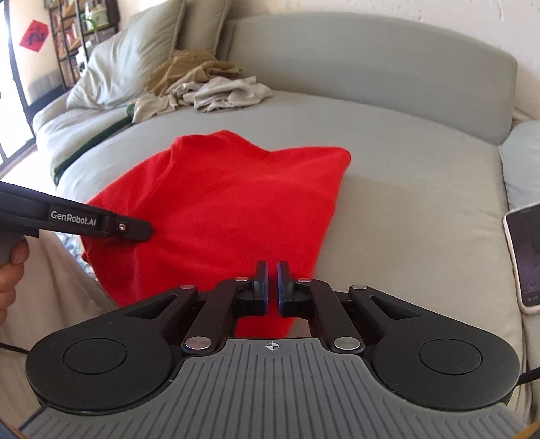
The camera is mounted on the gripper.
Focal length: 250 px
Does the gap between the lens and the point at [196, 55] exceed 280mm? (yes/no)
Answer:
Yes
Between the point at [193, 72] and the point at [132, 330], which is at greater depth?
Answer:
The point at [193, 72]
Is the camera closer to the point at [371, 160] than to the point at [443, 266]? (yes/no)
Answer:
No
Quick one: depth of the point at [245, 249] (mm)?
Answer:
167mm
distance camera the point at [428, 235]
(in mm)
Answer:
228mm
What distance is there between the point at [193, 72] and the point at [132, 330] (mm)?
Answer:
686mm
